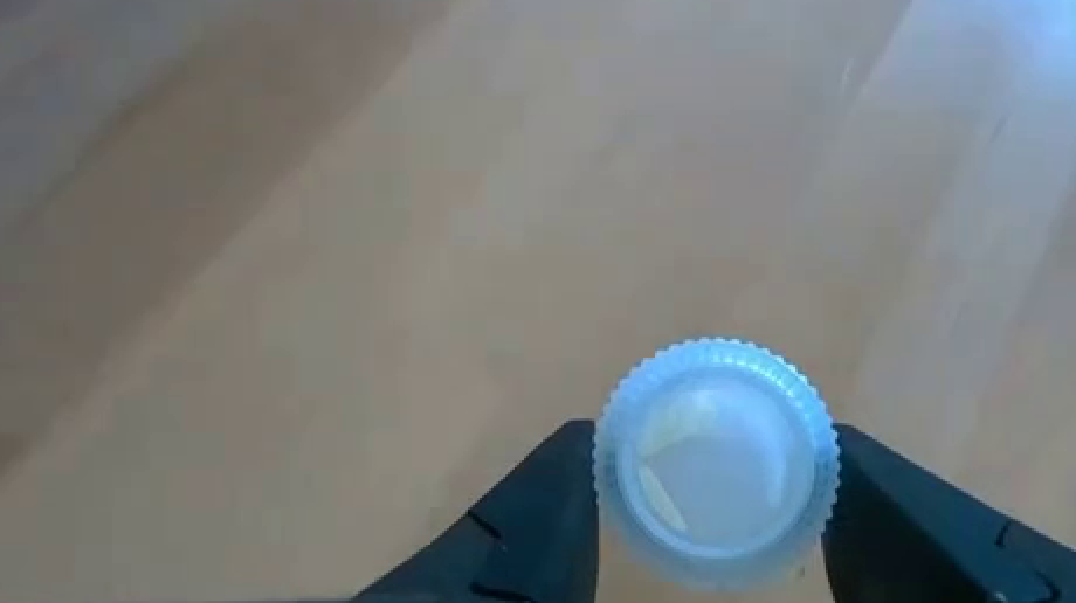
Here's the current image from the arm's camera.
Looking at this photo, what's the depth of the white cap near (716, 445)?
Around 95 millimeters.
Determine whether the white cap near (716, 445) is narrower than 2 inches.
Yep.
